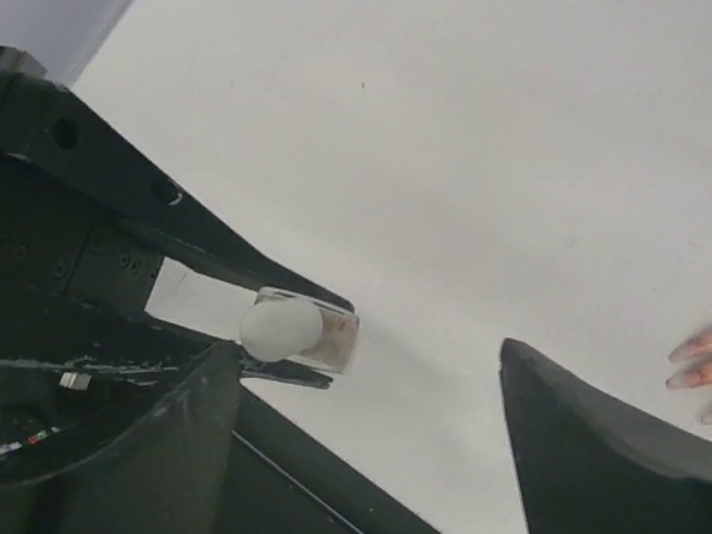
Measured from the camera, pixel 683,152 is 42.2 centimeters away.
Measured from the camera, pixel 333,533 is 42.0 centimeters away.
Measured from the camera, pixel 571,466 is 9.7 centimeters away.
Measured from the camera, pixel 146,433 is 8.9 centimeters away.
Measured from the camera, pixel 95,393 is 47.0 centimeters away.
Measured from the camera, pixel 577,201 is 43.5 centimeters away.
